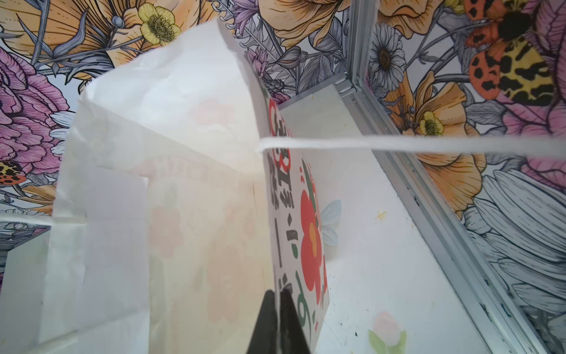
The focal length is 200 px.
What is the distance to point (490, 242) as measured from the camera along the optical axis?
1.091 feet

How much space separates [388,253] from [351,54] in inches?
16.58

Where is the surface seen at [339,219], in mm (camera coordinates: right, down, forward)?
(124, 59, 396)

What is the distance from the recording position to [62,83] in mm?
333

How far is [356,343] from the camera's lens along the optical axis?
332mm

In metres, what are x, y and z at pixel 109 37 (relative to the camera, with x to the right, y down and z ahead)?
(-0.258, -0.217, 0.305)

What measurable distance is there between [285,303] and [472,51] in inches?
13.79

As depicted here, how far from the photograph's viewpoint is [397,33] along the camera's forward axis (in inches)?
13.69

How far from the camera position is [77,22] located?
11.06 inches

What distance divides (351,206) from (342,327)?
0.201 m

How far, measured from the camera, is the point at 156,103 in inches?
5.97

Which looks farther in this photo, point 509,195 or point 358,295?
point 358,295

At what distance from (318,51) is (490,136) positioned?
0.349 m

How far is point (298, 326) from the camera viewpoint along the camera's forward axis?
68 mm

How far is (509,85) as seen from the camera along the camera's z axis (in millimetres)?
221

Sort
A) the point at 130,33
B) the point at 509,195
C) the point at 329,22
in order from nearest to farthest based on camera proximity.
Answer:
the point at 509,195, the point at 130,33, the point at 329,22

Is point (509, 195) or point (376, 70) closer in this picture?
point (509, 195)
